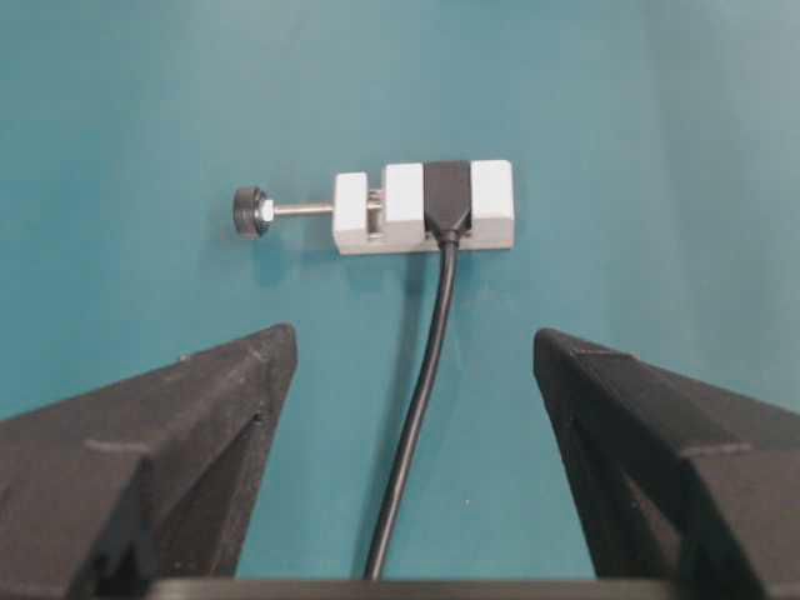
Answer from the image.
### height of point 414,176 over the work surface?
roughly 0.023 m

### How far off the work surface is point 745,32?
roughly 0.000 m

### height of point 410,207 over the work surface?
roughly 0.023 m

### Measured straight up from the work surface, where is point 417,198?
roughly 0.023 m

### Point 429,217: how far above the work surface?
roughly 0.022 m

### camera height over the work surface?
roughly 0.261 m

